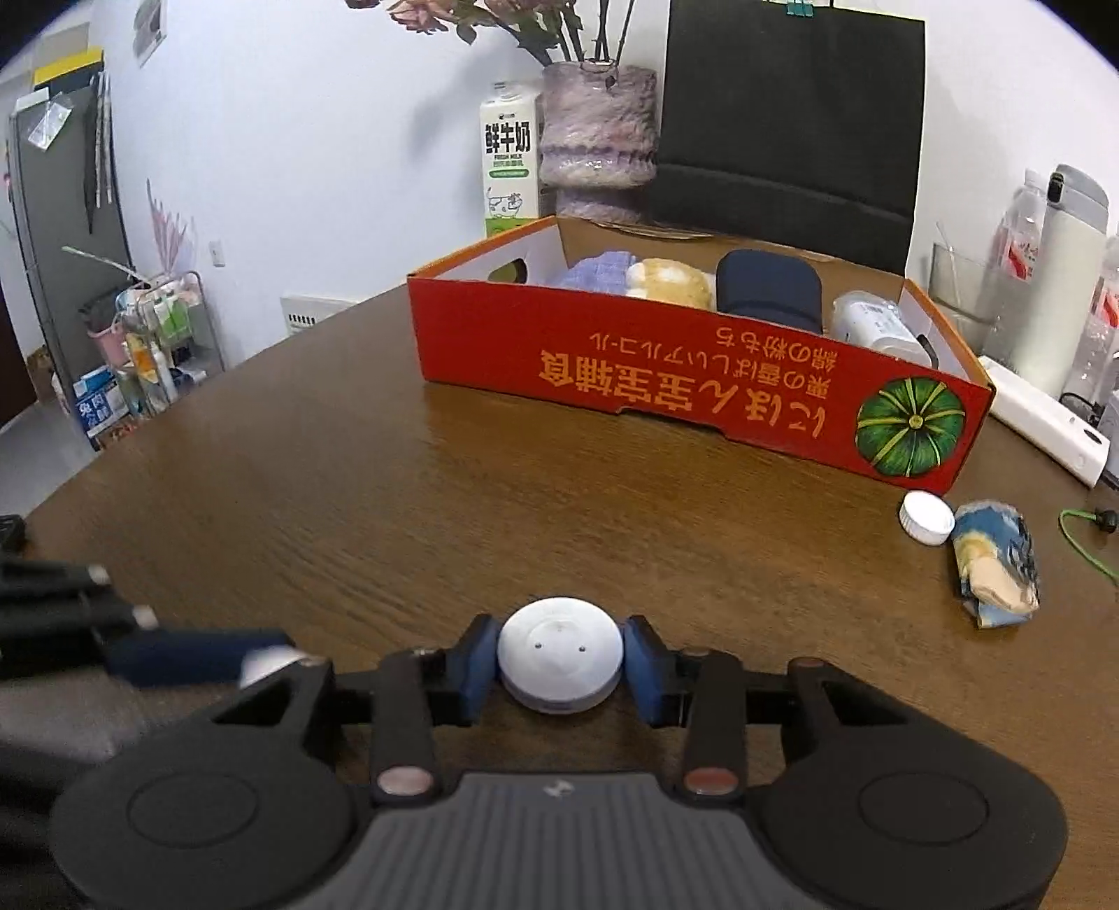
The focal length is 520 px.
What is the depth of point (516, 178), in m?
0.530
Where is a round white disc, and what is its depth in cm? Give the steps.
Position in the image: (560, 655)
Opposite edges: (560, 596), (560, 715)
Apparent span = 715 - 596 = 119 px
Real span ≈ 3.6 cm
Distance from the camera = focal length × real span / apparent span = 520 × 3.6 / 119 = 15.7 cm
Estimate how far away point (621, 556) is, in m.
0.204
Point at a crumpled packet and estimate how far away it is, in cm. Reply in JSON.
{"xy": [997, 564], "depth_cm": 16.9}
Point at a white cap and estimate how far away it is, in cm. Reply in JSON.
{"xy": [927, 516], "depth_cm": 20.4}
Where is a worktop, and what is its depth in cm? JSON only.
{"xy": [420, 505], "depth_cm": 23.1}
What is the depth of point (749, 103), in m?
0.350
